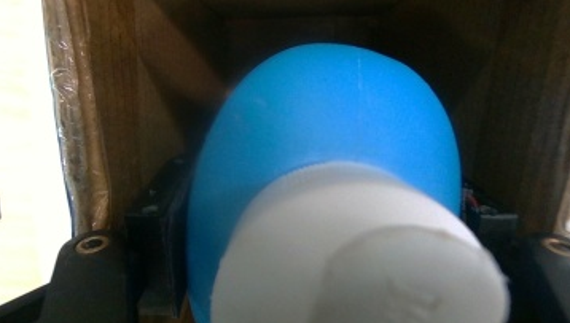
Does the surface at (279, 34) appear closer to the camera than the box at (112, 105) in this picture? no
